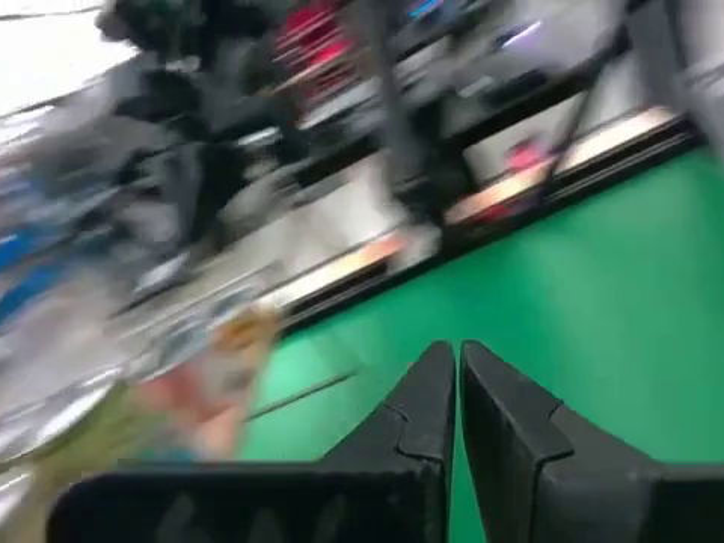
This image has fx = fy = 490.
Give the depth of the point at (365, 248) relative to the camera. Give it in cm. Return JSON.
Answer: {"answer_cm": 87.2}
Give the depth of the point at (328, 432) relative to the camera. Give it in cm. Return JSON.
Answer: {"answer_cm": 55.9}
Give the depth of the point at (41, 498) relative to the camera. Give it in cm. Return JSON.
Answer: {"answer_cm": 26.5}
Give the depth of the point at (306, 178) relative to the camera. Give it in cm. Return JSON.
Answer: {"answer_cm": 112.9}
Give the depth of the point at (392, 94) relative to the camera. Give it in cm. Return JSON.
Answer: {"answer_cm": 63.4}
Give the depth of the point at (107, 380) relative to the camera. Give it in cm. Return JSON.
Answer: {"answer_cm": 32.3}
